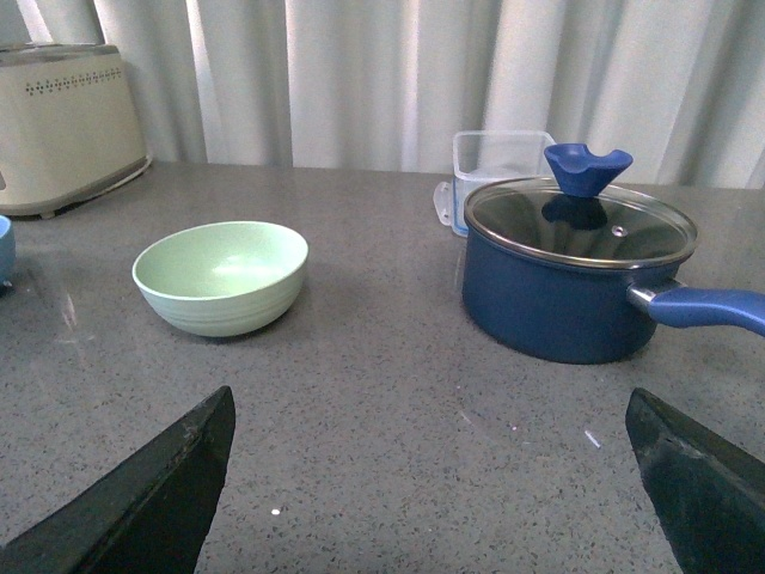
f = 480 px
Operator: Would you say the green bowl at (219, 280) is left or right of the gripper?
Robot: left
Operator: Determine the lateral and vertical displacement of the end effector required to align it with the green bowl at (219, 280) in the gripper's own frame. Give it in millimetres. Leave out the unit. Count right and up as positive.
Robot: -160, -140
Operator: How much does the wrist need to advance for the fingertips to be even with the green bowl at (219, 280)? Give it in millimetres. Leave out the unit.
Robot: 308
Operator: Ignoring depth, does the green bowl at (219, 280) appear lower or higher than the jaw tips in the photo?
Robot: higher
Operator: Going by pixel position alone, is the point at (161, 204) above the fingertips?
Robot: yes
